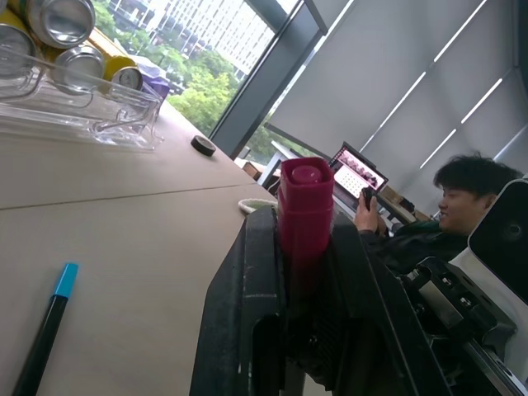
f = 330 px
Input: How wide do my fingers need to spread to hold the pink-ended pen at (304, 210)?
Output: 11 millimetres
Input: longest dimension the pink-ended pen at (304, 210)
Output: 29 millimetres
